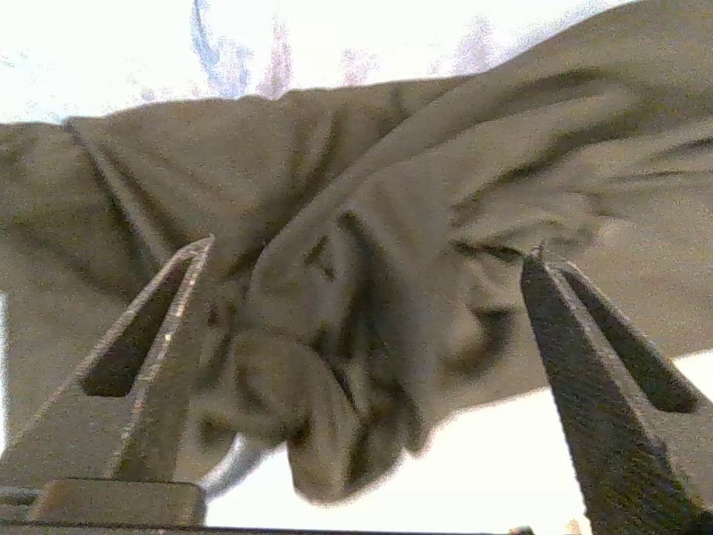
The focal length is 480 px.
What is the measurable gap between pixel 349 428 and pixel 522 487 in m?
0.104

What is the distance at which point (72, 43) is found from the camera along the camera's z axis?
0.161 m

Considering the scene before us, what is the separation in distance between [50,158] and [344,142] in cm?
9.8

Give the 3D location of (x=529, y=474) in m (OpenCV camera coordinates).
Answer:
(0.082, 0.098, 0.230)

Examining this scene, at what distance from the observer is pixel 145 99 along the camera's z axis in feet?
0.565

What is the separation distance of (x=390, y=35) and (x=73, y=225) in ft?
0.475

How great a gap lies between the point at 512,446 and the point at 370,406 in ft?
0.271

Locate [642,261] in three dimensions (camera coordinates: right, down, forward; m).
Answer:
(0.112, -0.002, 0.195)

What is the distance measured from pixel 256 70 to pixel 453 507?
0.662 ft

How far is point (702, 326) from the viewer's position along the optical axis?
0.244 metres

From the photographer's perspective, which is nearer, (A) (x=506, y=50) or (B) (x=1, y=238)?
(B) (x=1, y=238)

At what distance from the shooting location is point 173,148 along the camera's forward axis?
154 millimetres

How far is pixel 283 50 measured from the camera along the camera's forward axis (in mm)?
188

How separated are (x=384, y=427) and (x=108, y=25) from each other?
0.177m

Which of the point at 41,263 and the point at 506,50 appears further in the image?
the point at 506,50

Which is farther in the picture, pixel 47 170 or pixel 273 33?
pixel 273 33

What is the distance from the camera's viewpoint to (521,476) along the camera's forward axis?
228mm

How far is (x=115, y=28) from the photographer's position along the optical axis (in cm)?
16.6

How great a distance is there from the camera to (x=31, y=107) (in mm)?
159

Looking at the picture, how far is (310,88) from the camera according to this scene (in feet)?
0.635

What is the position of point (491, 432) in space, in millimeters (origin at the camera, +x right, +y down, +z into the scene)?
(61, 74, 220)
